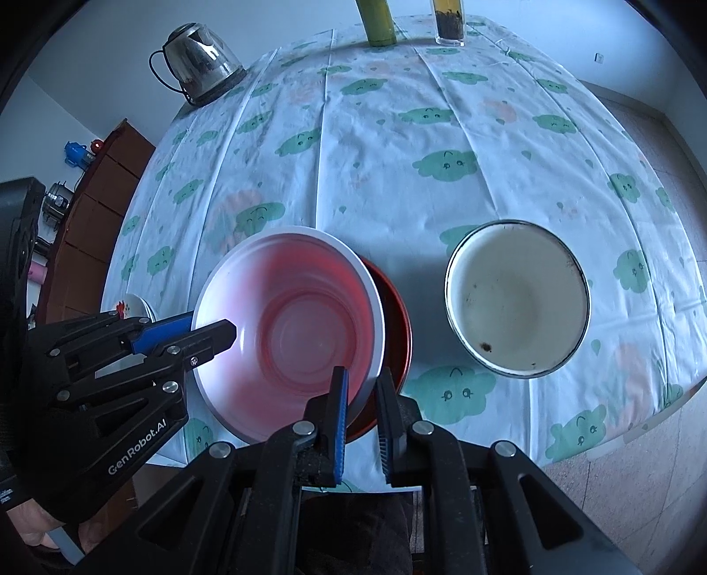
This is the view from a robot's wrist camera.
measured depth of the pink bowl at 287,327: 17 centimetres
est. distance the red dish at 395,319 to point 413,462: 9 centimetres
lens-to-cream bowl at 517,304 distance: 19 centimetres
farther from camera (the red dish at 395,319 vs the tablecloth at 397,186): The tablecloth
